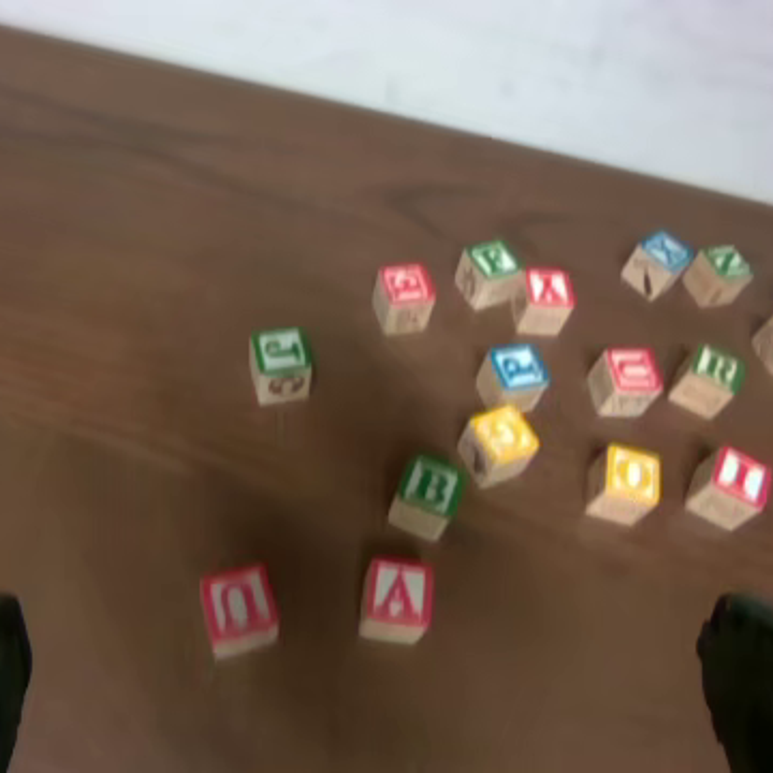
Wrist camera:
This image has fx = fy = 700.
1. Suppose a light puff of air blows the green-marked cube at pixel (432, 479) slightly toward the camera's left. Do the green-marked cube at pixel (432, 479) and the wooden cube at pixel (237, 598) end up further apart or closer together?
Closer together
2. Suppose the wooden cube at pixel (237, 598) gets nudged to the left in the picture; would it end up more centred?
No
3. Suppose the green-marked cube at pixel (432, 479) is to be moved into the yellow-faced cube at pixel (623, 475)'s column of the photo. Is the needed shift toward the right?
Yes
